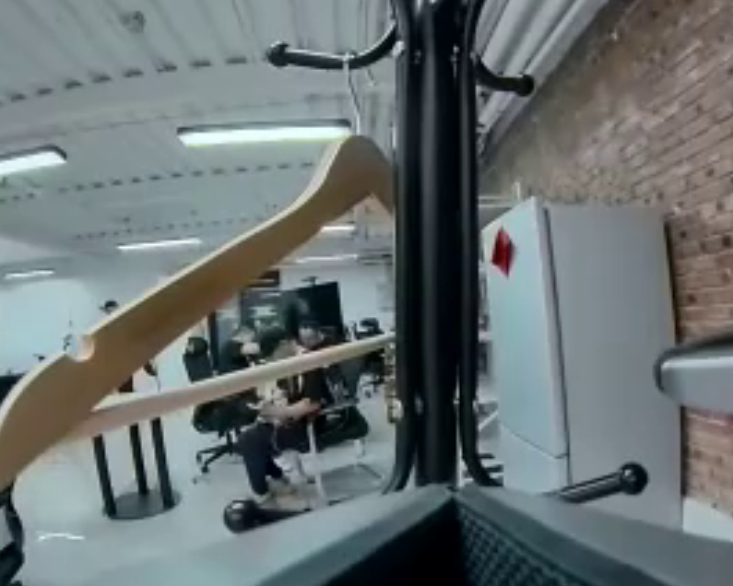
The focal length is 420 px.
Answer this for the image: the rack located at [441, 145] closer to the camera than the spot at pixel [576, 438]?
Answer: Yes
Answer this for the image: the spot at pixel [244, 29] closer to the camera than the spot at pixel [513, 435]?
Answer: No
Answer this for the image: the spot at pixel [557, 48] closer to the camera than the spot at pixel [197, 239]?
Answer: Yes
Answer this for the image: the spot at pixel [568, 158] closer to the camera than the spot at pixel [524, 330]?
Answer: No
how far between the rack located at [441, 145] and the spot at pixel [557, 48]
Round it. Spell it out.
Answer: Seven feet
